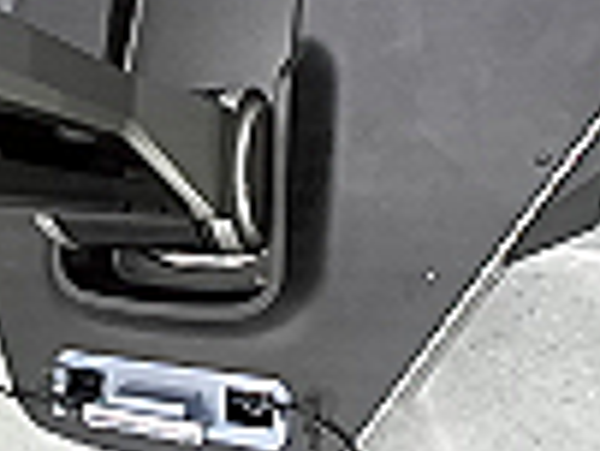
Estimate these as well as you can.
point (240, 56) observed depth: 19.2 in.
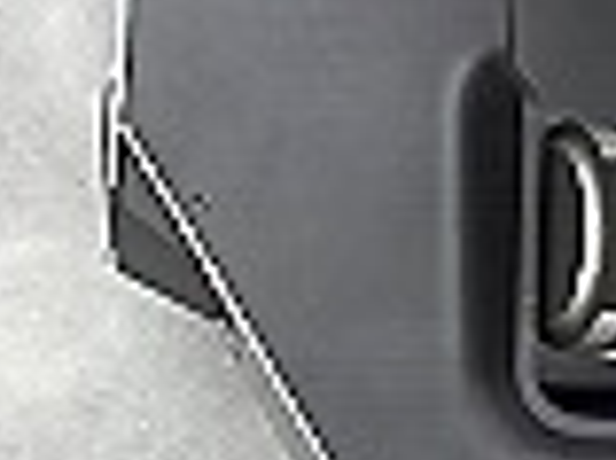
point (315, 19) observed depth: 16.7 in.
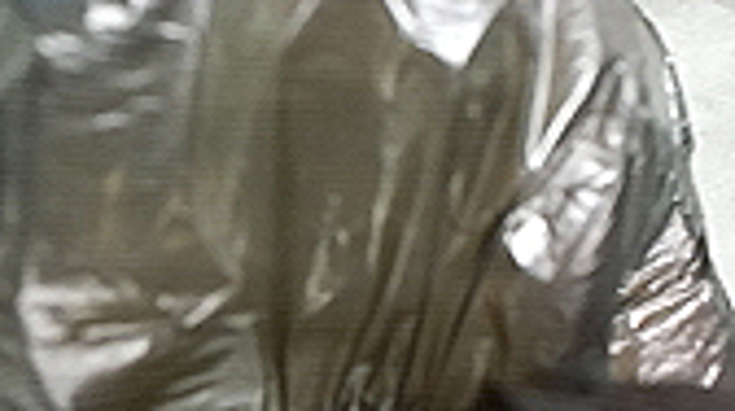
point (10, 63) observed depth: 3.6 in.
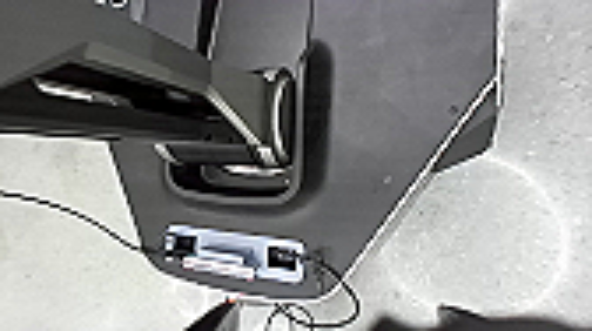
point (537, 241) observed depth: 23.6 in.
